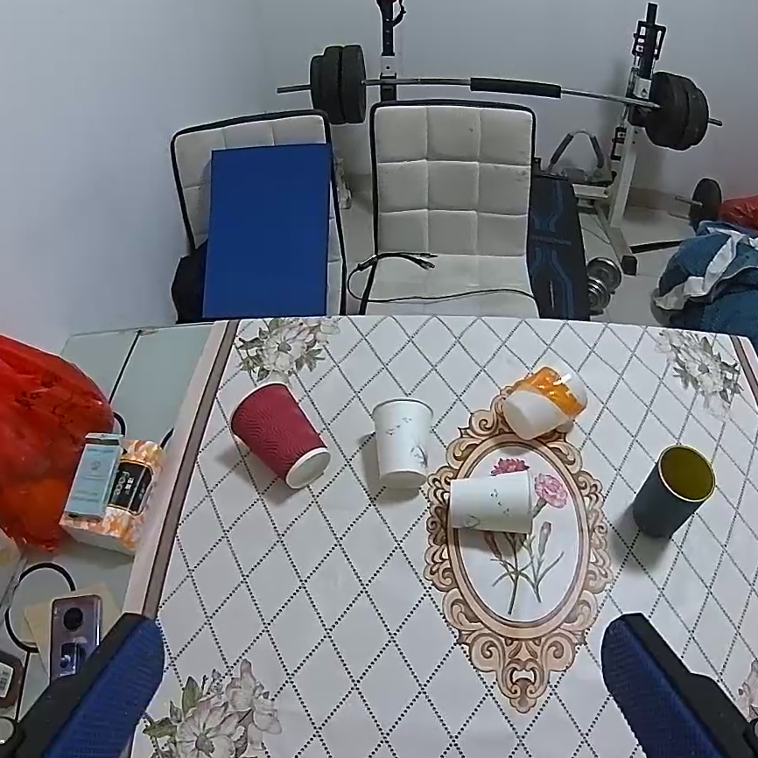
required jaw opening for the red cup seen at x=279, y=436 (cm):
8
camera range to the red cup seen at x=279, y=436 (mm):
624
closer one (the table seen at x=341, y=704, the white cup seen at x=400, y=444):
table
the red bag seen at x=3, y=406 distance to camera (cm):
54
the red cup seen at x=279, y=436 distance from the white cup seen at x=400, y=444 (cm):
14
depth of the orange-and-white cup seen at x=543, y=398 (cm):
63
